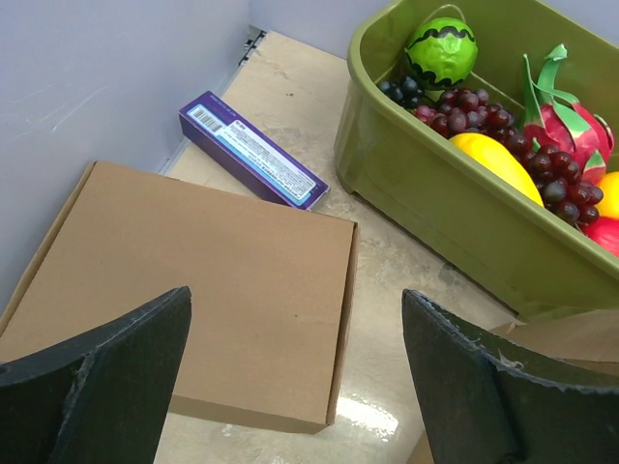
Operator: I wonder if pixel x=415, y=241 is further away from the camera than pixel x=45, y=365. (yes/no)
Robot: Yes.
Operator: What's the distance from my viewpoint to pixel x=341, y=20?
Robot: Close to 20.6 inches.
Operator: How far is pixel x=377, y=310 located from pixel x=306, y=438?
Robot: Approximately 5.6 inches.
